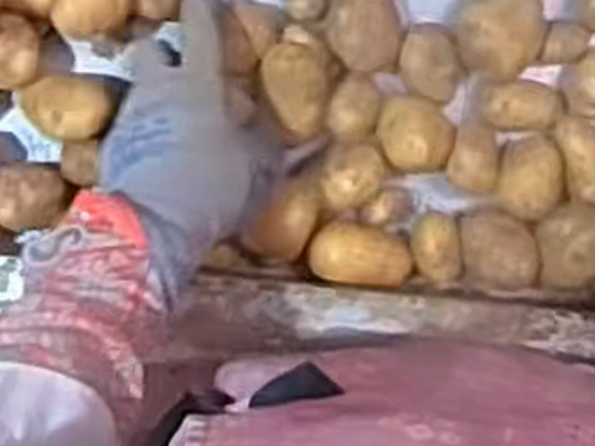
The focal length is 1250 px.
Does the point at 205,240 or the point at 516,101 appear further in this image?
the point at 516,101

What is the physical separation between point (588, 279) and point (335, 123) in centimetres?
16.6

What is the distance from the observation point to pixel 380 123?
2.299 feet

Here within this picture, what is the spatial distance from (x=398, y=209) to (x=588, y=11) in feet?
0.512

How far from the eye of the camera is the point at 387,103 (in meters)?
0.699

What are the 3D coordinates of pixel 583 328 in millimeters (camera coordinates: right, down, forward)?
(157, 58, 678)

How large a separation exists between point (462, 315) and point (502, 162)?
0.319ft

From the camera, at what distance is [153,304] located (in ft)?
1.826

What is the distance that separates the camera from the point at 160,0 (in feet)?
2.251

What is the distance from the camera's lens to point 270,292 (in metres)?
0.669

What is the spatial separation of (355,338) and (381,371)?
0.315 feet

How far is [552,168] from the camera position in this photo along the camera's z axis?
702 millimetres

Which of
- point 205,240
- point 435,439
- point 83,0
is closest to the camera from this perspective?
point 435,439

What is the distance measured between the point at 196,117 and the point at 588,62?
0.239m

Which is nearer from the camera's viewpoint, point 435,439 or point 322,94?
point 435,439

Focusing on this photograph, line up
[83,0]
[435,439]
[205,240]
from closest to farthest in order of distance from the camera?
[435,439] < [205,240] < [83,0]

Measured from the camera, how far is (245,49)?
68.4 cm

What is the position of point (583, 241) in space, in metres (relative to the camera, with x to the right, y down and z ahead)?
(0.159, 0.010, 0.687)

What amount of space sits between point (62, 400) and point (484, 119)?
0.319 m

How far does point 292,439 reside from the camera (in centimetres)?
35.1

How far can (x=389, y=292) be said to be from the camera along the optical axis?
67.6 cm

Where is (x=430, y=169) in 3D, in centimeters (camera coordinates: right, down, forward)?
(7.4, -3.0, 69.8)

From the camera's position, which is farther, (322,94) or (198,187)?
(322,94)
